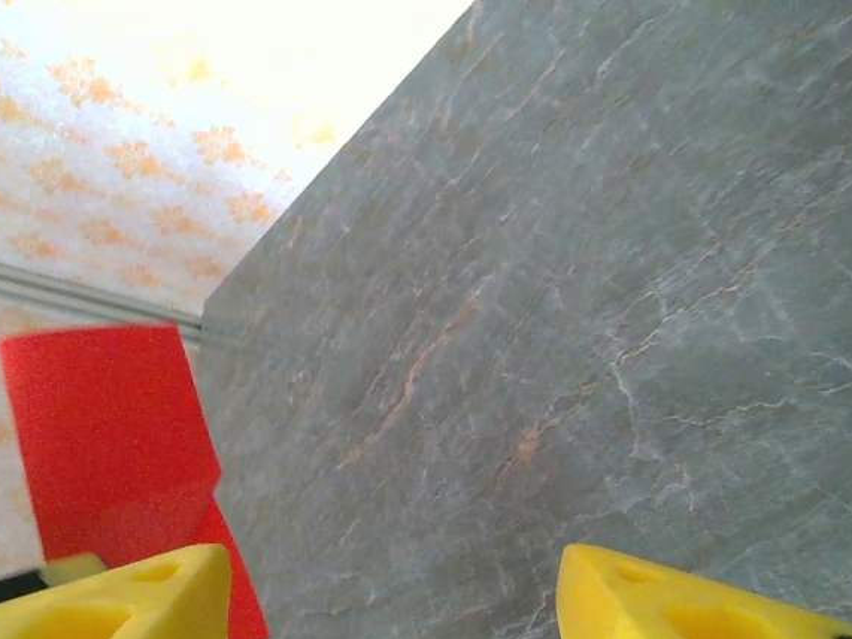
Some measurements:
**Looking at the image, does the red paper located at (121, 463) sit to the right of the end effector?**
No

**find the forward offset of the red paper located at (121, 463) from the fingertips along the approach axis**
17.8 centimetres

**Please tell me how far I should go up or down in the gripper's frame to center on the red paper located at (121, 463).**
Down: 11.1 centimetres

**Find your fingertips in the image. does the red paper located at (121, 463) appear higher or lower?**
Higher

